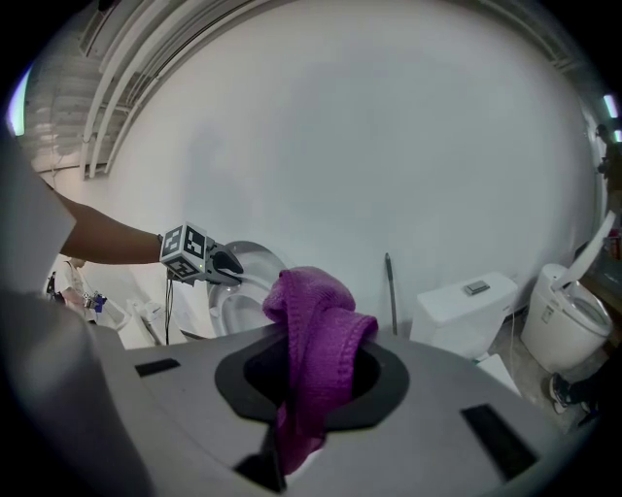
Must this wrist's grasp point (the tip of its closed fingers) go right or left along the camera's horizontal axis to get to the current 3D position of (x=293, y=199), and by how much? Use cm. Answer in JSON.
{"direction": "left", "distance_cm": 8.3}

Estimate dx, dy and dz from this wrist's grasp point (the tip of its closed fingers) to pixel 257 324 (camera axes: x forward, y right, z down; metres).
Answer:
(0.366, -0.195, 0.221)

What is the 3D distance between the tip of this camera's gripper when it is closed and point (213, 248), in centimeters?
32.2

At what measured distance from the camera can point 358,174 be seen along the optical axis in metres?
0.563

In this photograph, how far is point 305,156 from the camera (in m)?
0.581

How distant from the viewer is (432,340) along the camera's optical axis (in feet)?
1.039

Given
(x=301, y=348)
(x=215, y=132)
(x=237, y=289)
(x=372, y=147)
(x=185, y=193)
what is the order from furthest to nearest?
1. (x=185, y=193)
2. (x=215, y=132)
3. (x=372, y=147)
4. (x=237, y=289)
5. (x=301, y=348)

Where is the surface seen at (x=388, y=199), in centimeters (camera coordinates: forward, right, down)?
(56.7, 31.3, -20.4)

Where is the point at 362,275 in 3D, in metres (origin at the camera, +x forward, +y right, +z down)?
(0.689, 0.238, 0.133)

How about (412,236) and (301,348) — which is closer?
(301,348)

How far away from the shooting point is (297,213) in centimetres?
66.2

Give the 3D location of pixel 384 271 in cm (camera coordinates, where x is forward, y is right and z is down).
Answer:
(66.1, 33.6, 11.2)

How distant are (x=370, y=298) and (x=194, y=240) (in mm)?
764

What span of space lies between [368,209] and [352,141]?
0.974ft

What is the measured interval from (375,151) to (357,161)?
0.089m

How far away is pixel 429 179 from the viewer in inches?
19.71

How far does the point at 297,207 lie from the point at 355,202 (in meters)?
0.254

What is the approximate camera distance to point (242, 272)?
14.91 inches

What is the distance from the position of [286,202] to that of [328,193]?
0.654 ft

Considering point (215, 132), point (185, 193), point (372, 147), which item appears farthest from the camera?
point (185, 193)

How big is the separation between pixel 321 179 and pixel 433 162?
0.502m

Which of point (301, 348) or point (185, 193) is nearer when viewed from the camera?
point (301, 348)

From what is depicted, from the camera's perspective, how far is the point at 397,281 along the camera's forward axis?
660mm

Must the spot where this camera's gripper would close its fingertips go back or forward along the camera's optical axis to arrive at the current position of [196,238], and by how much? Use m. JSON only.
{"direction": "forward", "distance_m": 0.149}

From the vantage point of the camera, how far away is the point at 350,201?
1.977 ft

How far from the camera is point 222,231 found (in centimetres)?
78.6

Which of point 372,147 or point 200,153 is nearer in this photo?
point 372,147
